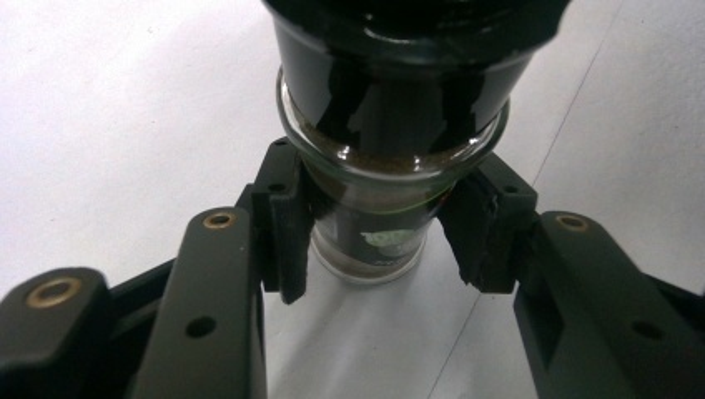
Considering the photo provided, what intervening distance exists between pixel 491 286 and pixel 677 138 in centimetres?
15.4

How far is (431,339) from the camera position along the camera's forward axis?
4.73 inches

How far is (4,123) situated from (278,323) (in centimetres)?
14.8

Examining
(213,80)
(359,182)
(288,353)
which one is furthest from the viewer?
(213,80)

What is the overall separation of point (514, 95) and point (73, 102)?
200 mm

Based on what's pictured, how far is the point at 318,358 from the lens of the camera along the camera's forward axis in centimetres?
11.7

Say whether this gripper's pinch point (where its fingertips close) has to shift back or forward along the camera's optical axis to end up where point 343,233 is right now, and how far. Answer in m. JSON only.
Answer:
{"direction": "back", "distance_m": 0.025}

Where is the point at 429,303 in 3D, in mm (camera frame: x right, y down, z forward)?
(27, 36, 125)

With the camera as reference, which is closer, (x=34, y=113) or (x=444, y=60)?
(x=444, y=60)

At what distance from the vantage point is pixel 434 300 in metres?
0.126

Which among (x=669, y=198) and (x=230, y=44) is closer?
(x=669, y=198)

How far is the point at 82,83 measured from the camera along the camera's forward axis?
164 millimetres

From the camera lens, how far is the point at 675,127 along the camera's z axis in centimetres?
16.1

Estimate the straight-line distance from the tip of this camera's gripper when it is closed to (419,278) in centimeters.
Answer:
4.4

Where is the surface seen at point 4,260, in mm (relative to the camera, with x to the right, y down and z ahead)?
(-125, 22, 129)

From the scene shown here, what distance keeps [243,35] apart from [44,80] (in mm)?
93

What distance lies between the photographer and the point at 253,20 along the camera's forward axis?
185 mm

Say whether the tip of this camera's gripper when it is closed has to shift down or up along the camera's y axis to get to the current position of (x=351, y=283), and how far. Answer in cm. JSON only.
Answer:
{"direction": "down", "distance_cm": 3.4}

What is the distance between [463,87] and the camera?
37mm

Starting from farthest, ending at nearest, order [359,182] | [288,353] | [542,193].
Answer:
[542,193] → [288,353] → [359,182]

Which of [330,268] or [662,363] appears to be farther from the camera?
[330,268]

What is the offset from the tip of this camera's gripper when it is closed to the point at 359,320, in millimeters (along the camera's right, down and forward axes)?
(-2, 45, 15)

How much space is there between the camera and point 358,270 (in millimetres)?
104

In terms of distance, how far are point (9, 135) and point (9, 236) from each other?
4.8cm

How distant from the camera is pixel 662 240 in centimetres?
13.7

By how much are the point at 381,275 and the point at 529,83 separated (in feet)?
0.409

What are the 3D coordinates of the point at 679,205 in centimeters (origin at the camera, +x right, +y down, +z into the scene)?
(13.1, 0.2, 14.4)
